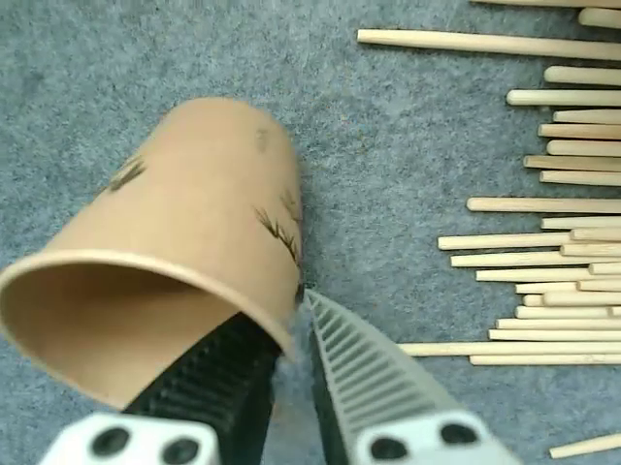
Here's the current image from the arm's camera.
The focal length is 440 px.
Give the depth of the point at (533, 415) relative to the camera. Measure in inches. No need to be exact.
Answer: 8 inches
How far is the point at (369, 128) located from the point at (593, 325) (inches)? No need to be exact.
Answer: 5 inches
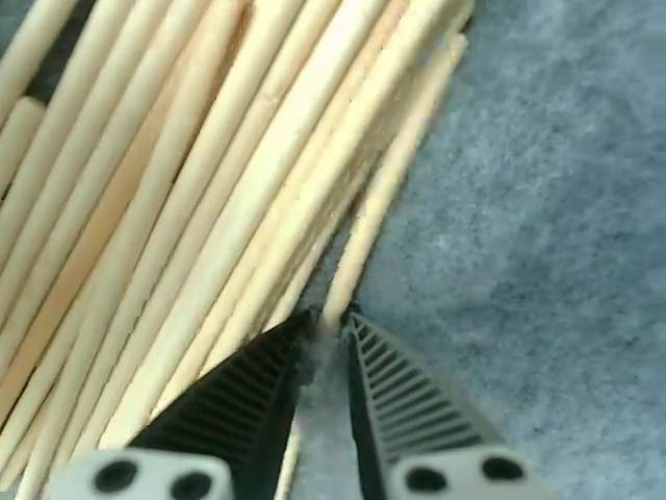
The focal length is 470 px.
Give the depth of the point at (129, 469) relative to the camera. Measure in inches. No need to be exact.
Answer: 3 inches
How far is the point at (505, 470) located from the single pale stick seen at (386, 198) (inches)? No need to be exact.
Answer: 2 inches
